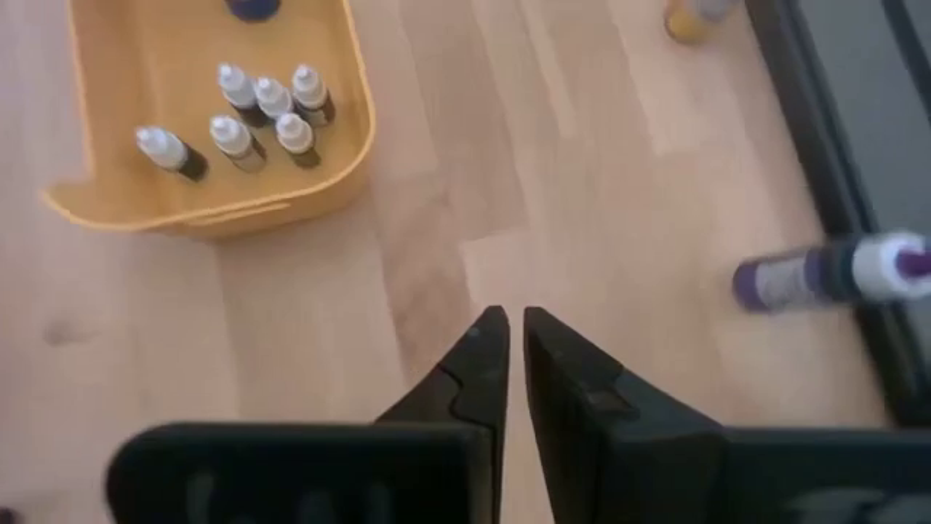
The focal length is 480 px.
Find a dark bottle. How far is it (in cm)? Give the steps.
Pixel: (829, 272)
Opposite edges: (829, 241), (835, 304)
Size in the image = √((835 − 829)² + (304 − 241)²) = 63 px
Actual size ≈ 3.2 cm
Depth = focal length × actual size / size in the image = 480 × 3.2 / 63 = 24.4 cm
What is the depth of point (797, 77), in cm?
31.2
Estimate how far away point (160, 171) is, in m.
0.276
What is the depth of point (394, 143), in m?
0.295
